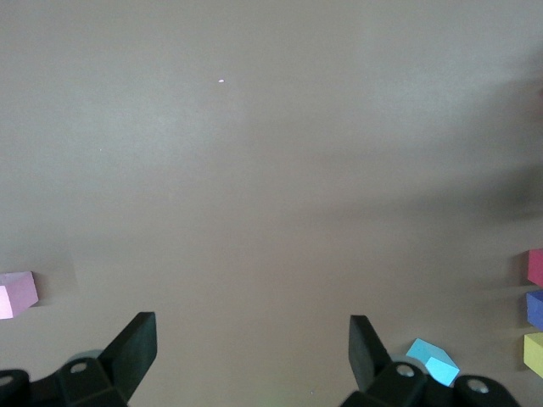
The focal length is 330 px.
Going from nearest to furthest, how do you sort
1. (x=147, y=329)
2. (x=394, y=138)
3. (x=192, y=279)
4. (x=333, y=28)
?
(x=147, y=329)
(x=333, y=28)
(x=394, y=138)
(x=192, y=279)

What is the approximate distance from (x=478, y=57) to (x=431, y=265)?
363 millimetres

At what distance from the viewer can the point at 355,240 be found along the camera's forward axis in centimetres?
59.3

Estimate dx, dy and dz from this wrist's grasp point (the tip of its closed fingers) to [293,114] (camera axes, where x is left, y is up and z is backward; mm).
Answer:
(-43, 216, -382)

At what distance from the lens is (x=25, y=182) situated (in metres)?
0.564

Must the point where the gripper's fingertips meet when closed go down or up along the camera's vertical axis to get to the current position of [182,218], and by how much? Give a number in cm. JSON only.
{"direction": "up", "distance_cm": 4.2}

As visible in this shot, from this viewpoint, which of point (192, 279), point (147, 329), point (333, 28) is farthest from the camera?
point (192, 279)

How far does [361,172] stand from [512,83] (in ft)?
0.941

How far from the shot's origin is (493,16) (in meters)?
0.519

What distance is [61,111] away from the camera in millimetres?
540

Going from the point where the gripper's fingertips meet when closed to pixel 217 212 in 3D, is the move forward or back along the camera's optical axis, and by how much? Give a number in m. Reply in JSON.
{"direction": "forward", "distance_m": 0.415}

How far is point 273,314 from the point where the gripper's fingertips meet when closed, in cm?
47.8

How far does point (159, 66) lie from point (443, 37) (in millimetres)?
460

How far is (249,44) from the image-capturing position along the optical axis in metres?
0.522

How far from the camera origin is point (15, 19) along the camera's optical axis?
51.1cm

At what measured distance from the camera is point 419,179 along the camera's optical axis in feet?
1.877

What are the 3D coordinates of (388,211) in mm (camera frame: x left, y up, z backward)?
(-202, -8, -583)

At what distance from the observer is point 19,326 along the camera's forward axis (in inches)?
24.39

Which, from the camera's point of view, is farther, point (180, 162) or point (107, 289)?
point (107, 289)

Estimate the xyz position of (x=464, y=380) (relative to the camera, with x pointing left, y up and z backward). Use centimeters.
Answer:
(-5.8, -5.3, -9.9)

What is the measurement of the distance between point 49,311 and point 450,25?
863mm

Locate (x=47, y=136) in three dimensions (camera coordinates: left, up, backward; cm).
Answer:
(38.1, 11.8, -54.9)

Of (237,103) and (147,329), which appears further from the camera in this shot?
(237,103)

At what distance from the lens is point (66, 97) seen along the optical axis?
53.6cm

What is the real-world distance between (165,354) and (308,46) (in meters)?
0.618

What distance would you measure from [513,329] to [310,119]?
0.565 meters

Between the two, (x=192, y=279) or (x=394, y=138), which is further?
(x=192, y=279)
